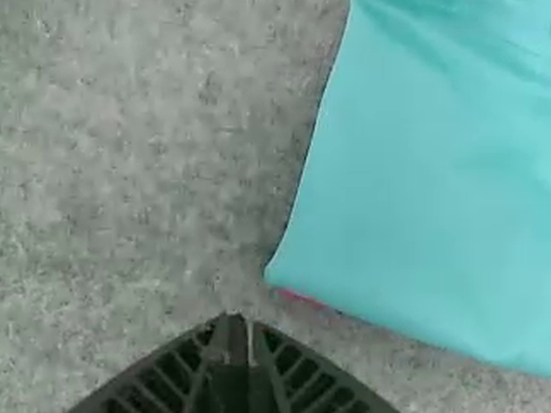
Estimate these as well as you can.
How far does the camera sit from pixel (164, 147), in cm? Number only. 31.2
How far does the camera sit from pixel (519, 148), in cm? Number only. 31.1
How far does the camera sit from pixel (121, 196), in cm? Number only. 30.4
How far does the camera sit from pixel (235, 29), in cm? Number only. 32.9
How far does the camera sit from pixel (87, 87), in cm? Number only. 30.9
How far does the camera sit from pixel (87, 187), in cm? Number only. 30.1
